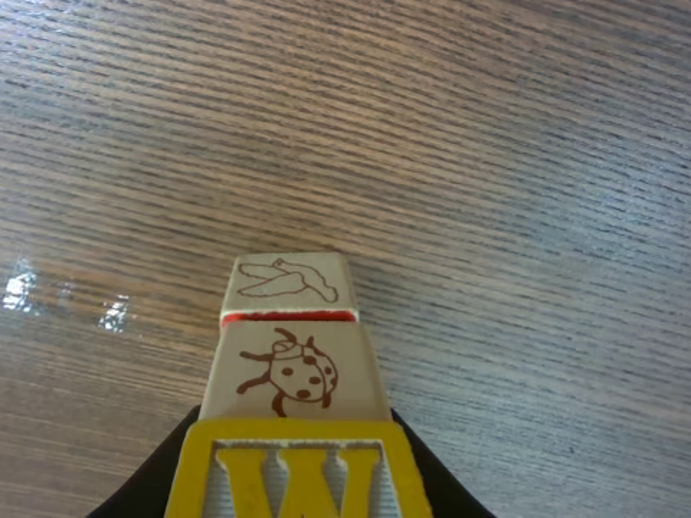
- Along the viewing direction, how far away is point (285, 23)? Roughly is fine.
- 102 millimeters
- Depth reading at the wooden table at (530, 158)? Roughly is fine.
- 121 millimeters
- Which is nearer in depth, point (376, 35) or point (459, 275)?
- point (376, 35)
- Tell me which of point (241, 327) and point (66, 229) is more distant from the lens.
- point (66, 229)
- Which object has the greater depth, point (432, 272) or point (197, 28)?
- point (432, 272)
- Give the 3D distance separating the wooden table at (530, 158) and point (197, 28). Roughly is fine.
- 85 millimeters
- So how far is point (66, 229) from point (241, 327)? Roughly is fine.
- 64 millimeters
